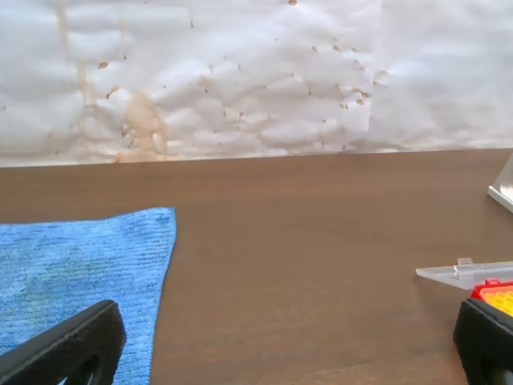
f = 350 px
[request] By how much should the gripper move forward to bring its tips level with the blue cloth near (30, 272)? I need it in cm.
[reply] 18.9 cm
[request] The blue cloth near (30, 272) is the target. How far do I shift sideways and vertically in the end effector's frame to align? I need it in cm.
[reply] left by 26.8 cm; down by 15.3 cm
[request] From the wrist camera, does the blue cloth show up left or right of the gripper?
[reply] left
